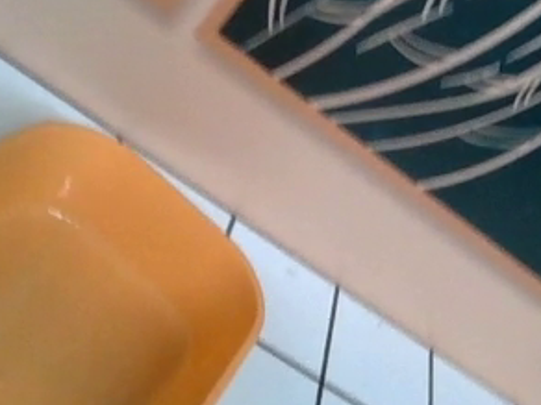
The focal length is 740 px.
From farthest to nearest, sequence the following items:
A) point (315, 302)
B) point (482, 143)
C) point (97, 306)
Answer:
point (315, 302) → point (482, 143) → point (97, 306)

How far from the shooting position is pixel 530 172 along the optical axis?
0.49 meters

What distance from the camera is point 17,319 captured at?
393mm

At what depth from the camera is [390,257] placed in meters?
0.56

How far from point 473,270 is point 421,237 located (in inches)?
1.99

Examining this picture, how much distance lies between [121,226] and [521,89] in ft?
0.87

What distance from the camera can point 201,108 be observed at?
20.16 inches

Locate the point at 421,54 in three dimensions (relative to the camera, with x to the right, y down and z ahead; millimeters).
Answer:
(96, -95, 460)

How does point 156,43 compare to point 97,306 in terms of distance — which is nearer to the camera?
point 97,306

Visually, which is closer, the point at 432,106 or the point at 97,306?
the point at 97,306

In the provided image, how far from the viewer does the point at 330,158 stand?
0.52 metres

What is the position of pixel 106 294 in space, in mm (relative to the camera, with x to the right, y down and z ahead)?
(-93, 53, 435)

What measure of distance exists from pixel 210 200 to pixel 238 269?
0.436 feet

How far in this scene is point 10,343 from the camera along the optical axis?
382 mm

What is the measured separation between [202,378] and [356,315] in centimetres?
20.7

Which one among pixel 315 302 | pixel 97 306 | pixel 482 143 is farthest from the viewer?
pixel 315 302

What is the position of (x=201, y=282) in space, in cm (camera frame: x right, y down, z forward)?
(-4.0, 4.7, 43.8)

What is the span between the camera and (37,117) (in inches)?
19.72

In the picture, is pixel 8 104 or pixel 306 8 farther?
pixel 8 104

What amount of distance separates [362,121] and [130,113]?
0.533ft

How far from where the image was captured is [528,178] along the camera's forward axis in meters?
0.49

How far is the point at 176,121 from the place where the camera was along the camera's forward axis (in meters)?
0.52

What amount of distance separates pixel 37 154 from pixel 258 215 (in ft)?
0.62
